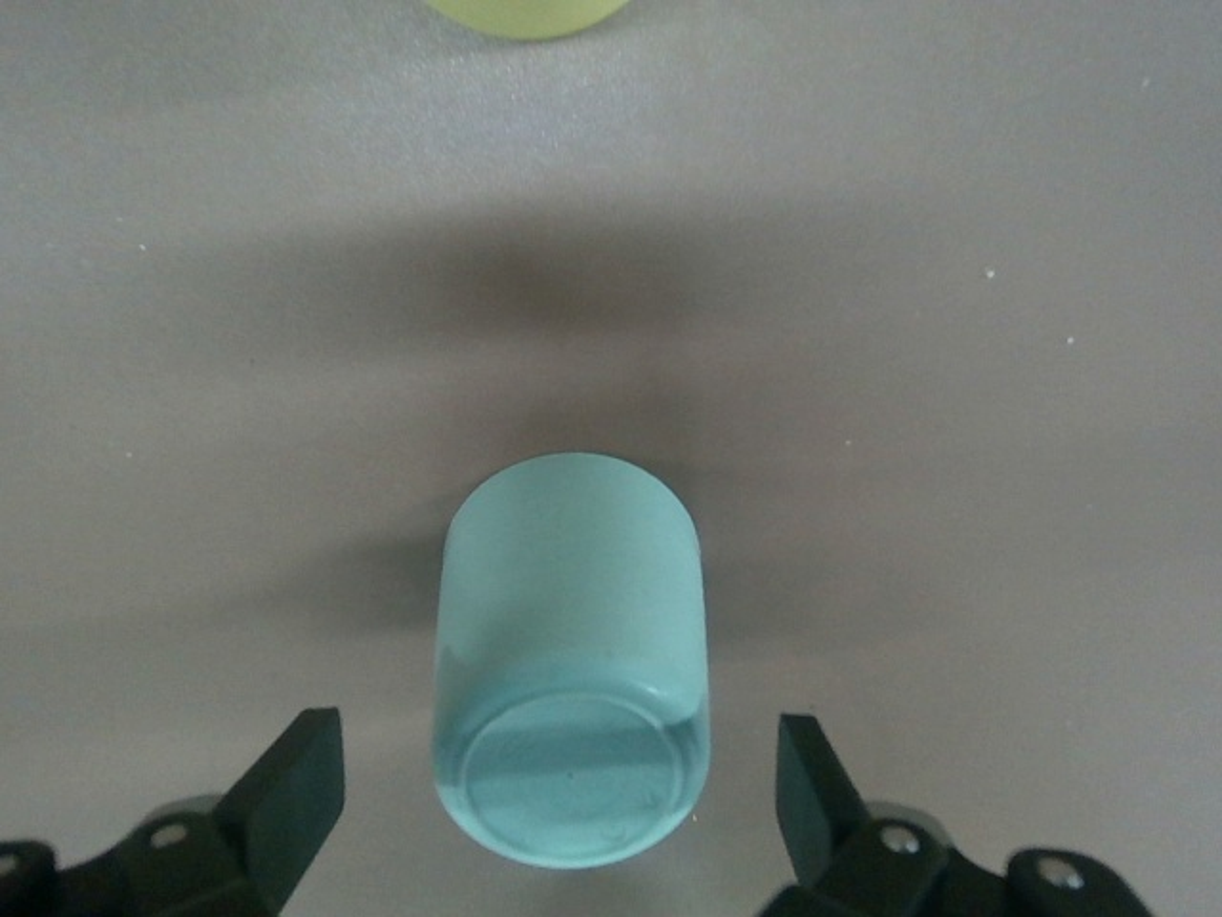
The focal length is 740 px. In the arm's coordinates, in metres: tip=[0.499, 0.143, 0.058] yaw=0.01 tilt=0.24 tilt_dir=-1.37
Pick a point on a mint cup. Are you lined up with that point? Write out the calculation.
Mint cup: pixel (569, 711)
Spot straight below the gripper: (567, 730)
Gap right in the picture ≈ 0.001 m
Gap up in the picture ≈ 0.022 m
Picture right, in the arm's axes = (cos(yaw), sin(yaw)) = (cos(0.01), sin(0.01)) = (1.000, 0.010)
Picture up, in the arm's axes = (-sin(yaw), cos(yaw)) = (-0.010, 1.000)
Move = gap right × picture right + gap up × picture up = 0.001 × (1.000, 0.010) + 0.022 × (-0.010, 1.000) = (0.001, 0.022) m
Goal = tip + move = (0.499, 0.143) + (0.001, 0.022) = (0.500, 0.165) m
Length of the move = √(0.001² + 0.022²) = 0.022 m
Lined up (within 0.02 m)? 0.022 ≥ 0.02, so no
